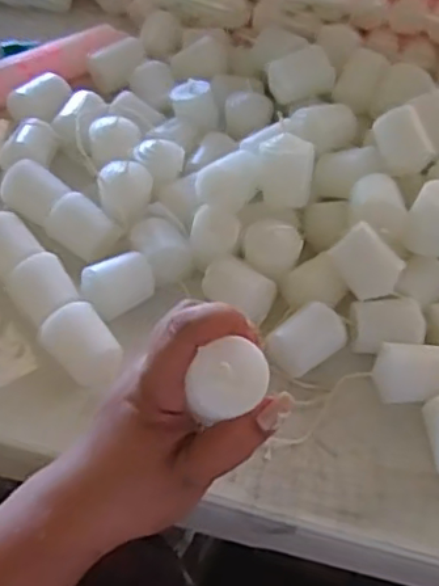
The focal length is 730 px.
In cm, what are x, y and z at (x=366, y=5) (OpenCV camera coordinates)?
(12.8, -25.0, 65.1)

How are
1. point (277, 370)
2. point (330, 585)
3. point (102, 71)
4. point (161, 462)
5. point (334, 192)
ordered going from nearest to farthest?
point (161, 462), point (277, 370), point (334, 192), point (102, 71), point (330, 585)

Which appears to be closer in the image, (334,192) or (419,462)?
(419,462)

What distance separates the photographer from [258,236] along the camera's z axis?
50.6cm

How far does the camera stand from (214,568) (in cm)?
94.2

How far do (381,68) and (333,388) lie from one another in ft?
0.93

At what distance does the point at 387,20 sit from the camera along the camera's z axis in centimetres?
66.4

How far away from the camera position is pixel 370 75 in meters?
0.60

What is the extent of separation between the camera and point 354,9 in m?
0.66

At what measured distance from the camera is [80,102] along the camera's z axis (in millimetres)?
600

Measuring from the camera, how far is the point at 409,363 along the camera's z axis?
1.521 feet

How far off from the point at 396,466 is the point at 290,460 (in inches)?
2.55

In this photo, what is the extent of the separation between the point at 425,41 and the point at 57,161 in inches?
13.26

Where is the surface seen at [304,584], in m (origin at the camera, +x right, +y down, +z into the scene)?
(0.110, 0.375, 0.926)

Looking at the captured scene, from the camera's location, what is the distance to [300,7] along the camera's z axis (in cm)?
67.0

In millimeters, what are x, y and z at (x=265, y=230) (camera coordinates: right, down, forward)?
(32, -43, 505)

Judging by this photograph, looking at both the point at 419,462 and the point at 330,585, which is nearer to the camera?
the point at 419,462

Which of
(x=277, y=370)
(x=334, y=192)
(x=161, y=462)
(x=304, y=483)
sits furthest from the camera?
(x=334, y=192)

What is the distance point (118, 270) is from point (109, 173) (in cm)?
7.8

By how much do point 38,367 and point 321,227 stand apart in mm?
234

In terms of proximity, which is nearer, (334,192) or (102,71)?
(334,192)

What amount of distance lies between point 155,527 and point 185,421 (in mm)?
52

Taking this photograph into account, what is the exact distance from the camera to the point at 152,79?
634 millimetres
